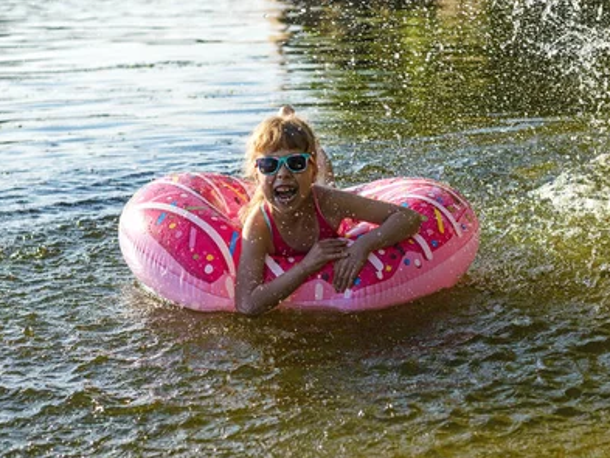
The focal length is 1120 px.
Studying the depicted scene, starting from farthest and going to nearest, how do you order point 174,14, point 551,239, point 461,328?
point 174,14 > point 551,239 > point 461,328

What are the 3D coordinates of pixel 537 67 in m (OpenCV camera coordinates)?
(2.94, -2.04, 14.09)

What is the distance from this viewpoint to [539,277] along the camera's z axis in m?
6.22

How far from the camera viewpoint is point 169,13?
24.9 metres

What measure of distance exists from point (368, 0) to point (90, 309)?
20.8m

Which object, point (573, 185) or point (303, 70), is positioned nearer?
point (573, 185)

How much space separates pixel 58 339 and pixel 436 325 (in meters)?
1.89

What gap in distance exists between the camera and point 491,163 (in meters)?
8.76

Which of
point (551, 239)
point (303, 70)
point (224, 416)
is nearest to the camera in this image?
point (224, 416)

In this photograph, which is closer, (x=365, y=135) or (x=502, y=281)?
(x=502, y=281)

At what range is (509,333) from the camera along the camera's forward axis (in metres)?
5.47

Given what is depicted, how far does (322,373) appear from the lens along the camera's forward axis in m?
5.12

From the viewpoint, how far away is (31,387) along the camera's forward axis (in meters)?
5.02

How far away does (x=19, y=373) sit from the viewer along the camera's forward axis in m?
5.19

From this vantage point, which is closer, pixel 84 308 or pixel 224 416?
pixel 224 416

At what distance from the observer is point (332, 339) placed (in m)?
5.53

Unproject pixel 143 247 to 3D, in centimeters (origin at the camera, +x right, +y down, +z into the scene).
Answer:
(-88, 10, 615)

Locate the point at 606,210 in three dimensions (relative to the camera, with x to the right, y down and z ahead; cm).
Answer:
(196, -12, 729)

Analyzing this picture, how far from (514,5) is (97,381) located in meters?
19.6

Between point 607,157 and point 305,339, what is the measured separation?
420 centimetres

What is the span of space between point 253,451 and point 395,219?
1832 mm

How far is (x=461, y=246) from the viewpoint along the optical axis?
610 centimetres

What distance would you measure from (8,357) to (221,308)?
3.72 feet
